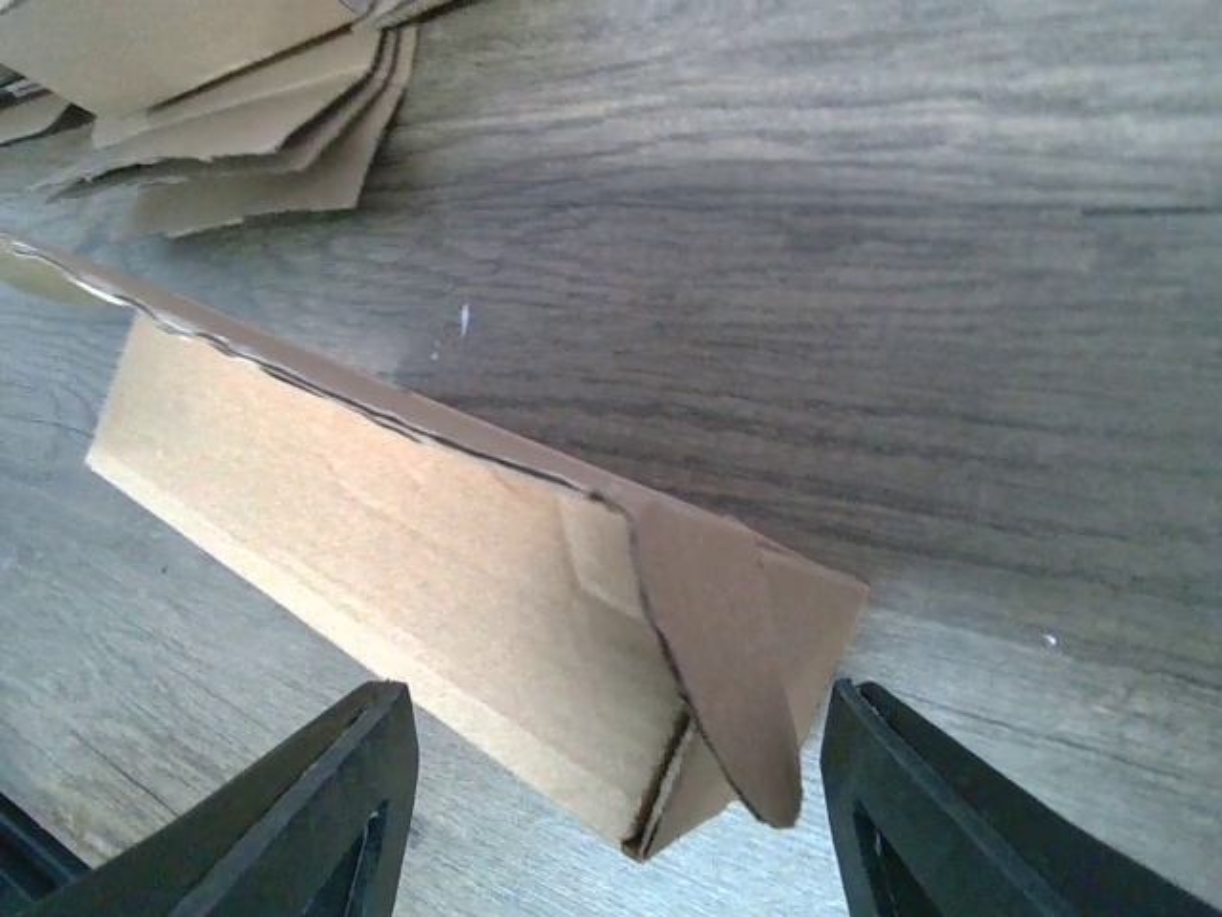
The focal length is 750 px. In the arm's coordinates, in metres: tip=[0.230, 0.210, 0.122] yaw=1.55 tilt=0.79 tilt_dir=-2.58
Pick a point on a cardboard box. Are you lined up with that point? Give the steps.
Cardboard box: at (625, 644)
Spot straight below the gripper: (669, 713)
Offset right in the picture ≈ -0.007 m
Offset up in the picture ≈ 0.010 m
Picture right, in the arm's axes = (cos(yaw), sin(yaw)) = (cos(1.55), sin(1.55)) = (0.021, 1.000)
Picture up, in the arm's axes = (-sin(yaw), cos(yaw)) = (-1.000, 0.021)
Move = offset right · picture right + offset up · picture up = -0.007 · (0.021, 1.000) + 0.010 · (-1.000, 0.021) = (-0.010, -0.007) m
Goal = tip + move = (0.230, 0.210) + (-0.010, -0.007) = (0.220, 0.203) m
Distance to move = √((-0.010)² + (-0.007)²) = 0.012 m
Lined up (within 0.02 m)? 0.012 < 0.02, so yes
